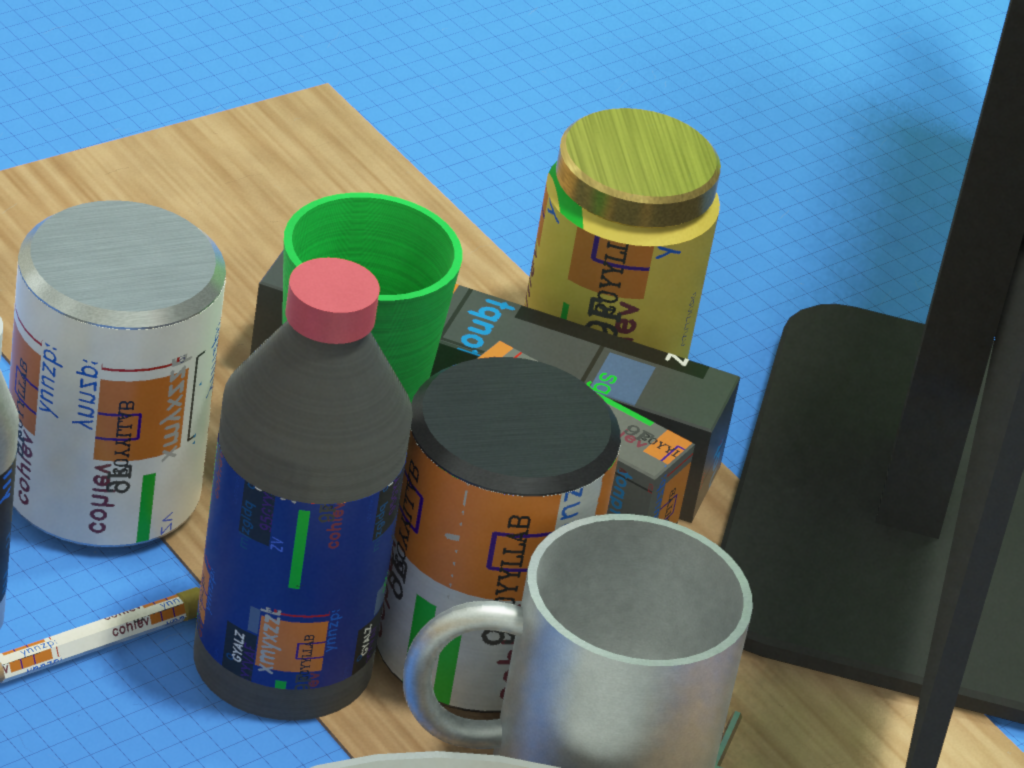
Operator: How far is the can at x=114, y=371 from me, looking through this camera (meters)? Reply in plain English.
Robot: The depth is 1.31 m.
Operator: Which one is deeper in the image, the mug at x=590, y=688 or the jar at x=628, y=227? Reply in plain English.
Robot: The jar.
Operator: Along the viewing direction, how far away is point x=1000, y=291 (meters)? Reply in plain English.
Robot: Somewhere near 1.35 m.
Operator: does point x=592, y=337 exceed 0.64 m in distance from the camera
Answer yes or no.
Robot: Yes
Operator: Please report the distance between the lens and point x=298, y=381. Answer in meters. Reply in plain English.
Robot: It's roughly 1.23 m from the lens.
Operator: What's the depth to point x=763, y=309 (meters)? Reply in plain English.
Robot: Roughly 1.54 m from the viewpoint.
